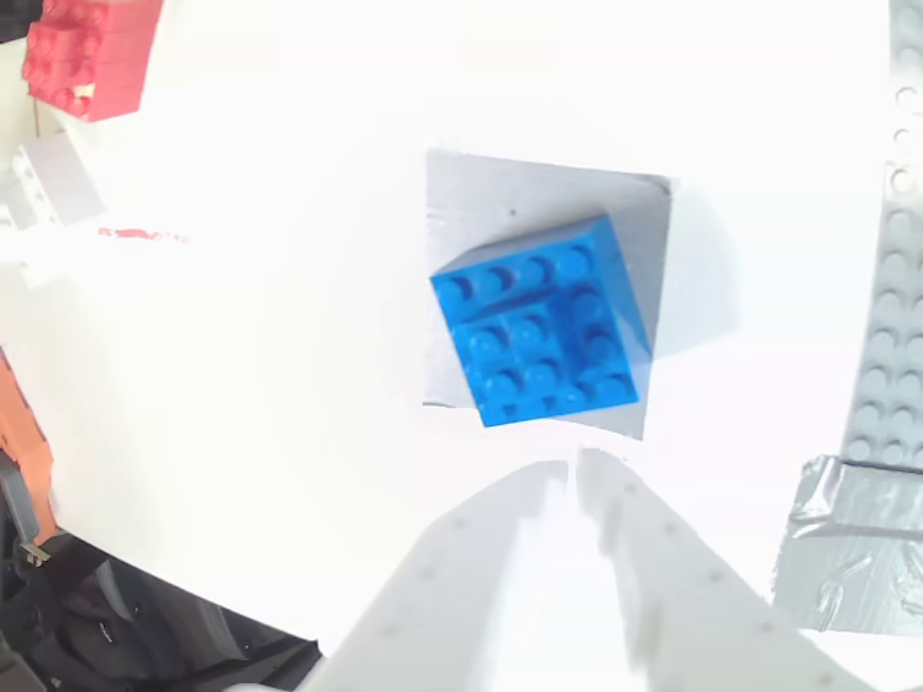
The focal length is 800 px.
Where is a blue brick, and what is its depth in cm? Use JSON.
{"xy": [540, 309], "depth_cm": 13.7}
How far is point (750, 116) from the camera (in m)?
0.139
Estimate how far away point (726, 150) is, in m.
0.143
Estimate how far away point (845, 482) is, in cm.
15.4
